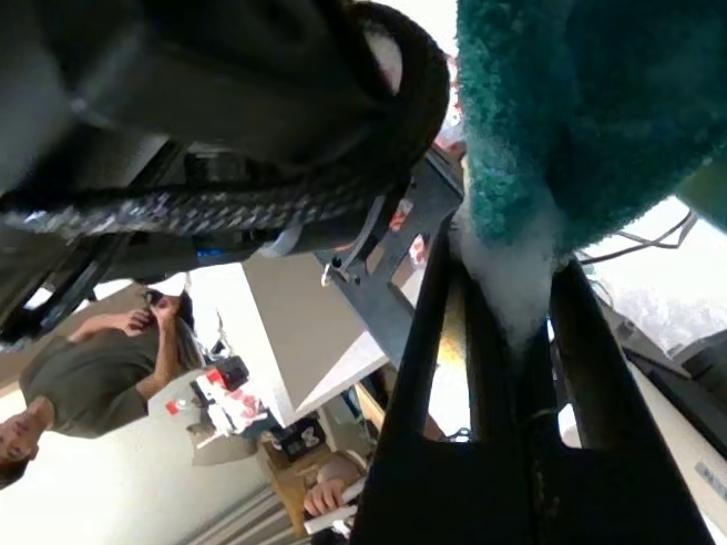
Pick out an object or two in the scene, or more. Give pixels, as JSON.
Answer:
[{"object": "sponge", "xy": [593, 68]}]

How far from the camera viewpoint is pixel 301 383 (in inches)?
66.19

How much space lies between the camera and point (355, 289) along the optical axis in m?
0.575

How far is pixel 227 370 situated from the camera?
178.3 cm

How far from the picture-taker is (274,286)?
60.60 inches

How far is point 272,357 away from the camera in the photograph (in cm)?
161.4
